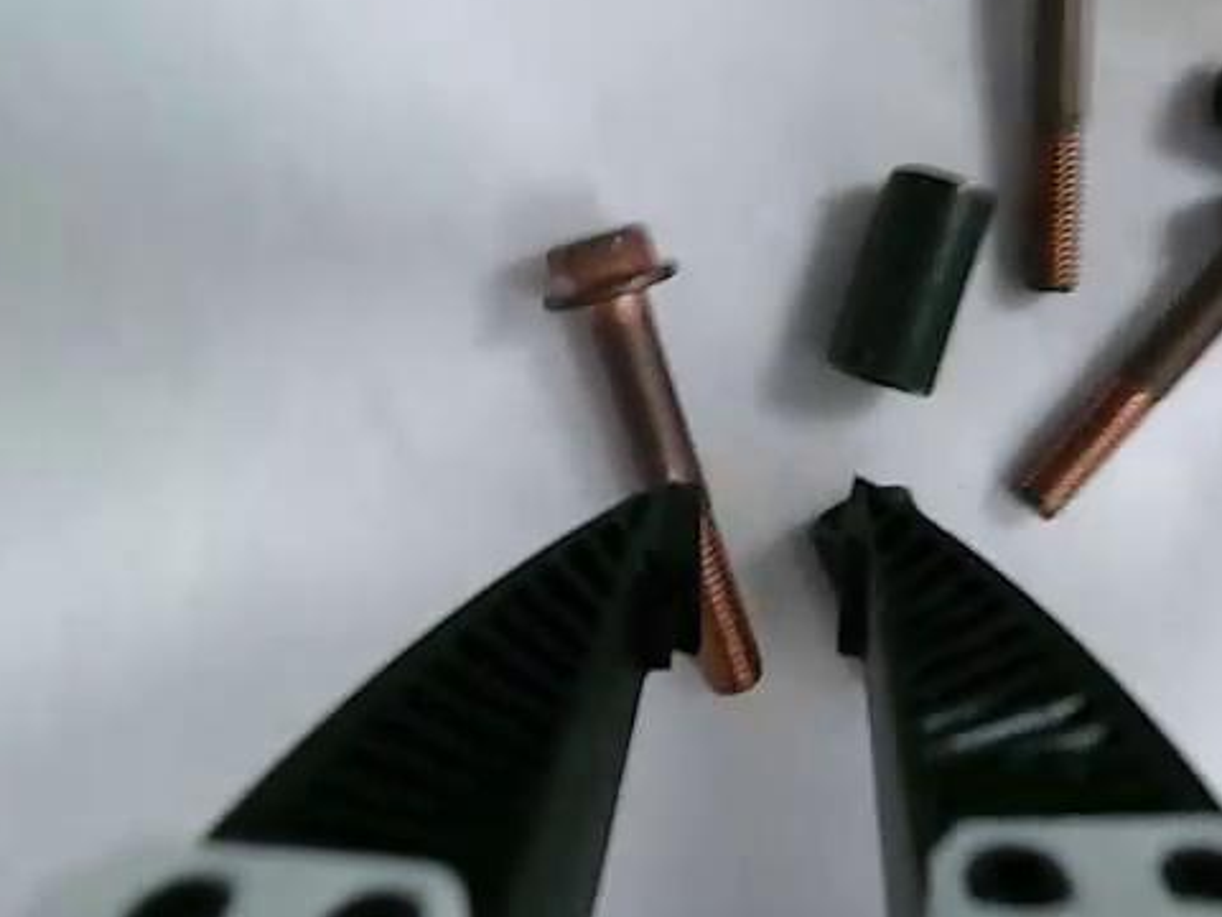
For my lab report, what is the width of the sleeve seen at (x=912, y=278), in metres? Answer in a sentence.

My estimate is 0.018 metres.

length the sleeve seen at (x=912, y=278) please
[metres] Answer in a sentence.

That's around 0.035 metres.

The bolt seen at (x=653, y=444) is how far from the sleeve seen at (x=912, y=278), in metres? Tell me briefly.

About 0.047 metres.

